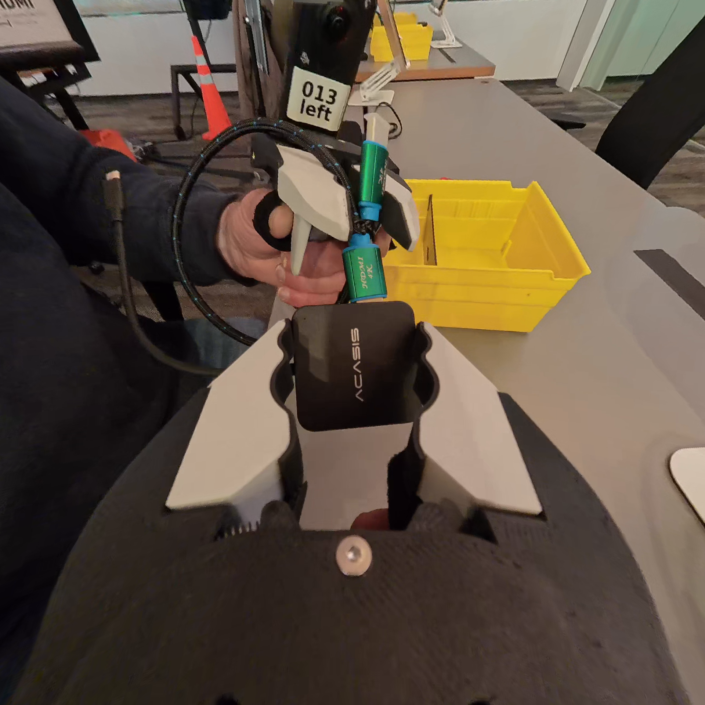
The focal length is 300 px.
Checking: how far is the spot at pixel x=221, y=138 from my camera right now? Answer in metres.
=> 0.163 metres
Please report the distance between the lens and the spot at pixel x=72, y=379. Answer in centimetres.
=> 23.0 centimetres
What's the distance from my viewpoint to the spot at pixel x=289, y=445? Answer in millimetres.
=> 73 millimetres
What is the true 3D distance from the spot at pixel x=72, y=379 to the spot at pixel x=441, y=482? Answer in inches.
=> 11.4 inches
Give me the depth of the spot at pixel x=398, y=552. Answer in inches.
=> 2.0 inches
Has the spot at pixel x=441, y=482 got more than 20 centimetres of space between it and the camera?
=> no
